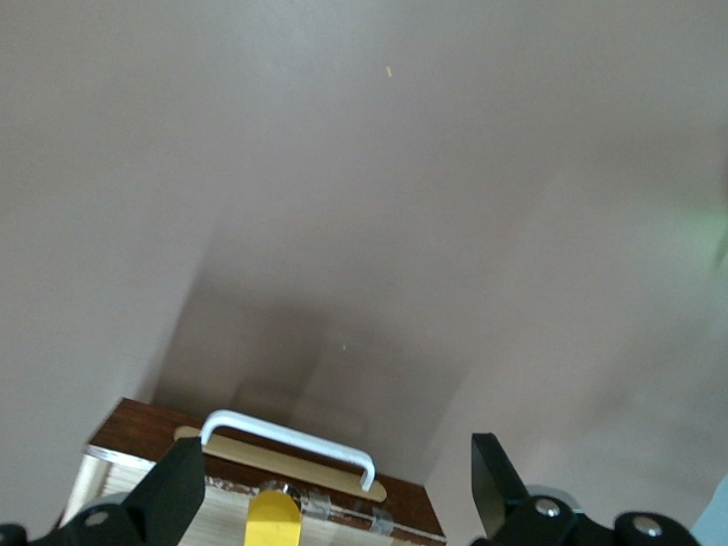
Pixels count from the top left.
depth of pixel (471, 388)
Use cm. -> approximately 59.4 cm
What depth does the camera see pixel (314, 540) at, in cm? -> approximately 47.7 cm
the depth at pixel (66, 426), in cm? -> approximately 53.9 cm
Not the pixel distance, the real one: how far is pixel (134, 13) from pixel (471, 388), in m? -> approximately 0.562 m
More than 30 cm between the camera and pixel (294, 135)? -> yes
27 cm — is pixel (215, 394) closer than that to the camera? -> no
